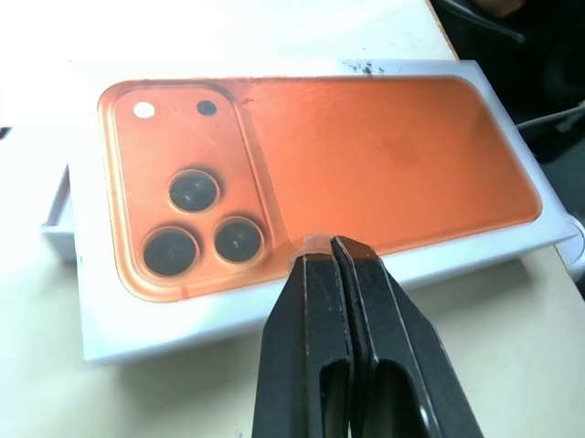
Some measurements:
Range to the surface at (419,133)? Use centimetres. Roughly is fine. roughly 15 centimetres
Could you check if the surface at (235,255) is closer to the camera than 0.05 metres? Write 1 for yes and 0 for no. 0
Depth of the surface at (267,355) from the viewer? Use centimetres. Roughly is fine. roughly 6 centimetres
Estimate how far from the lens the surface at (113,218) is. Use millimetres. roughly 106 millimetres
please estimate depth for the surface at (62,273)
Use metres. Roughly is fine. roughly 0.14 metres
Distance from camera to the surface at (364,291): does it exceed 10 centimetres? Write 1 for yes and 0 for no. 0
